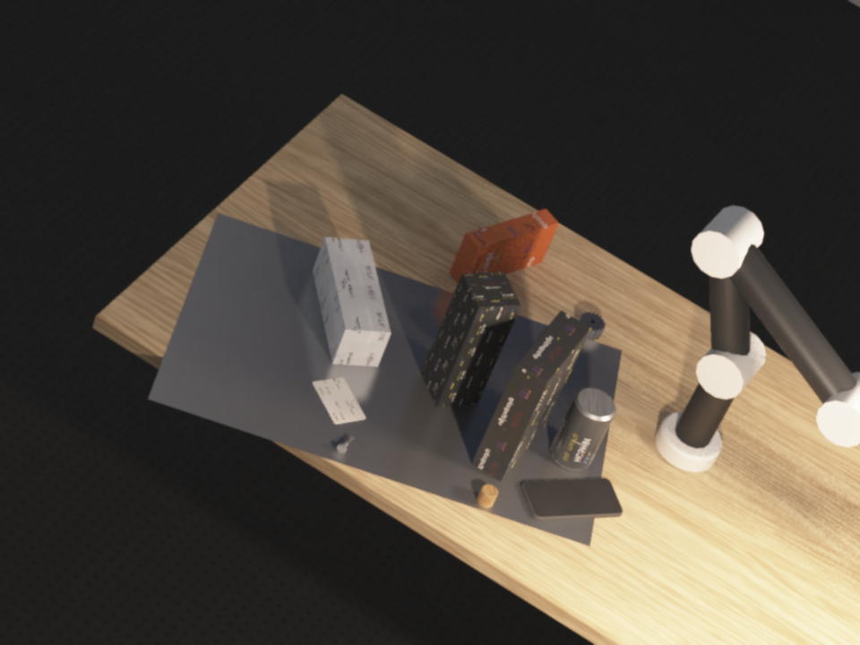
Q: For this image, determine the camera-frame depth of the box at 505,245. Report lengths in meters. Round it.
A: I'd say 3.8 metres.
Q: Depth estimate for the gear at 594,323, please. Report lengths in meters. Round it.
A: About 3.8 metres from the camera.
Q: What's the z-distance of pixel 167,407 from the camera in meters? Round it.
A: It's 4.4 metres away.
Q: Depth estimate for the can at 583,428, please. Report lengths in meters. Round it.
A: I'd estimate 3.6 metres.
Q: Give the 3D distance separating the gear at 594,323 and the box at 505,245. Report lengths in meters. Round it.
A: Around 0.2 metres.
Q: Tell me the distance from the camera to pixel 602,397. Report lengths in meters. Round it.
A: It's roughly 3.6 metres from the lens.
